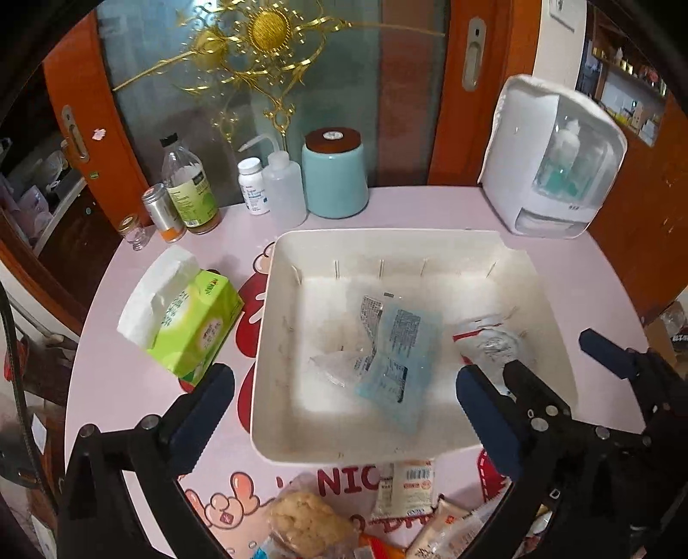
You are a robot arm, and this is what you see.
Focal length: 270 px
pixel (325, 281) depth estimate = 36.6 cm
pixel (482, 219) depth estimate = 44.8 cm
pixel (266, 206) depth estimate = 45.0 cm
pixel (480, 158) depth estimate = 46.9 cm
pixel (393, 194) depth estimate = 48.9 cm
pixel (431, 350) depth estimate = 29.3 cm
